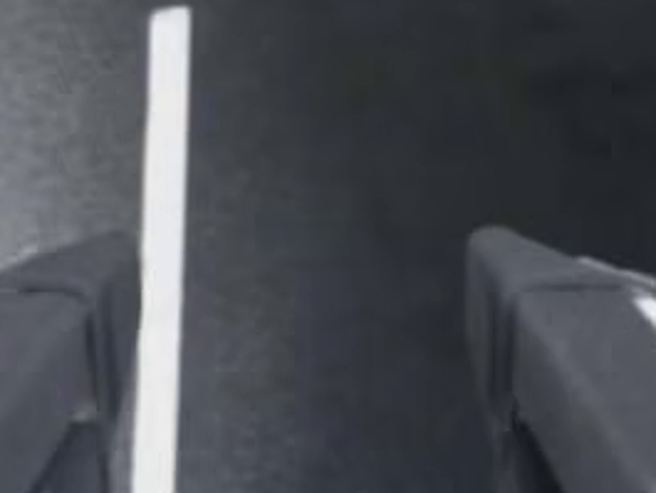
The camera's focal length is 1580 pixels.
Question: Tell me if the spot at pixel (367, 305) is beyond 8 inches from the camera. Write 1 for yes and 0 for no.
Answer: 1

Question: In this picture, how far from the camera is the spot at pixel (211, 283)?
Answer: around 14.8 inches

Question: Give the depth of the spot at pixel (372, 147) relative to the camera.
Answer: around 15.2 inches

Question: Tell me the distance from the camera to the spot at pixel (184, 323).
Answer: around 14.7 inches

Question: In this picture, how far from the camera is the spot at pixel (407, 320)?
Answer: around 14.6 inches

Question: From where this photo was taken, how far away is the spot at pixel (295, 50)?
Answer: around 15.6 inches

